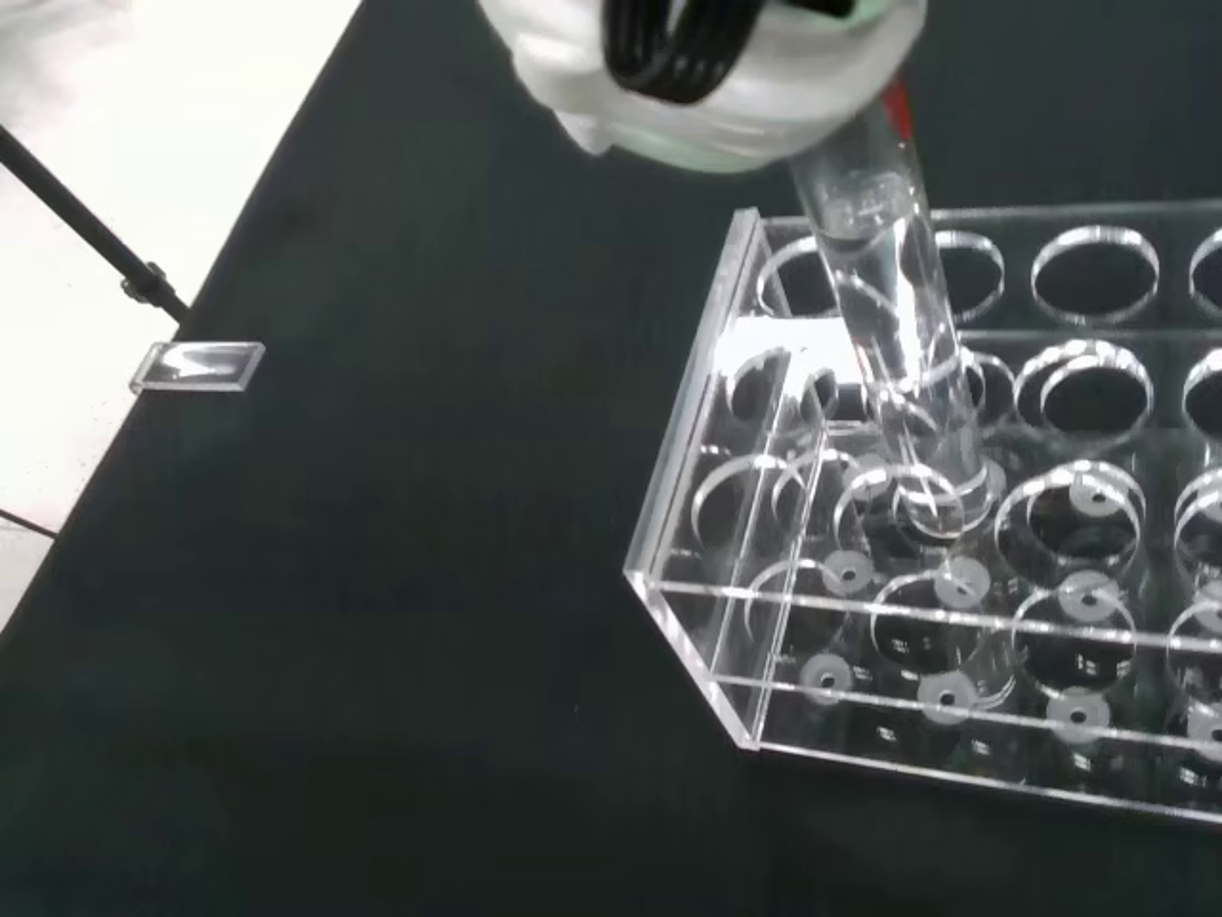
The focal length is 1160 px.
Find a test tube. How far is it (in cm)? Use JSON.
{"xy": [860, 182], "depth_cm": 16.1}
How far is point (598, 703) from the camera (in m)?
0.261
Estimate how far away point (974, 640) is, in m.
0.239
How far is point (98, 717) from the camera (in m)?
0.307
